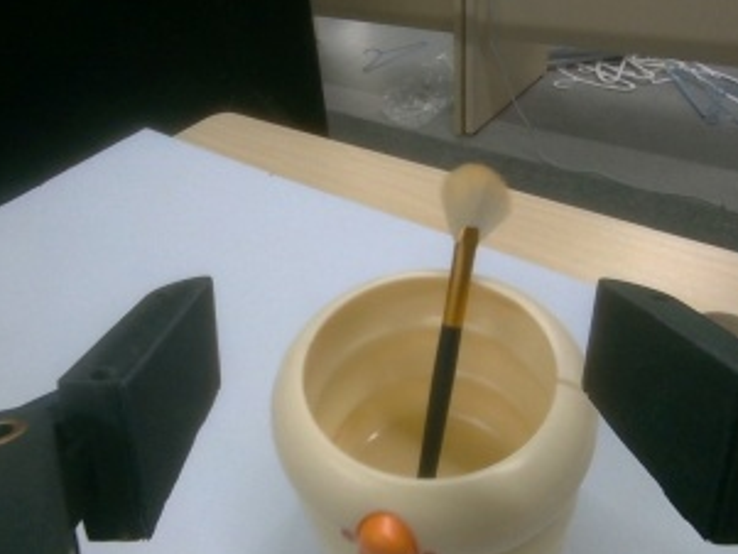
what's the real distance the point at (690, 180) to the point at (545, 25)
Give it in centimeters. around 57.9 centimeters
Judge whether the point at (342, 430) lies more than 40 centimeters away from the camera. no
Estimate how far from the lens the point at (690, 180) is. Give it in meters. around 1.479 meters
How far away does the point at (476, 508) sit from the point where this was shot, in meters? around 0.136 meters
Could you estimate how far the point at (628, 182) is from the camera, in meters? around 1.502 meters
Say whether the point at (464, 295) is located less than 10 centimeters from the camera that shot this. no
